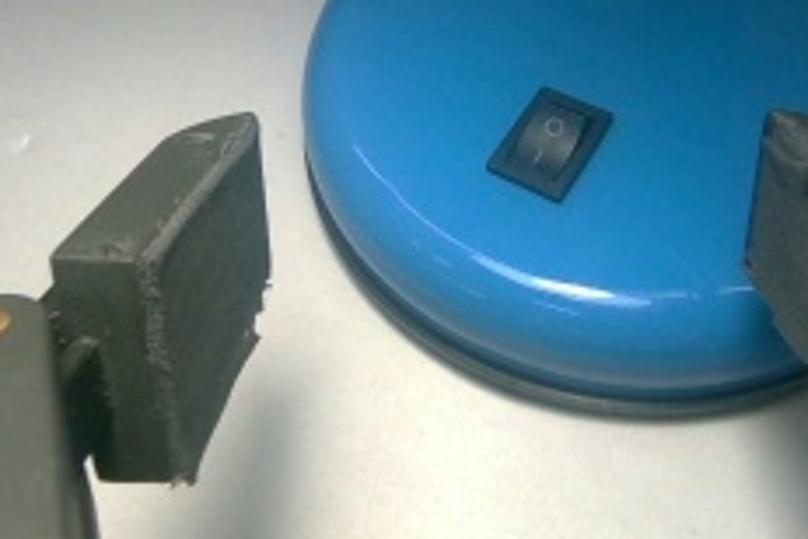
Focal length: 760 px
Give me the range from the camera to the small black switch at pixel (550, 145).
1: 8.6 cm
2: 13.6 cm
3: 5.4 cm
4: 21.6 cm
2
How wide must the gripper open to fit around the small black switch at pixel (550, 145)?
1.3 cm
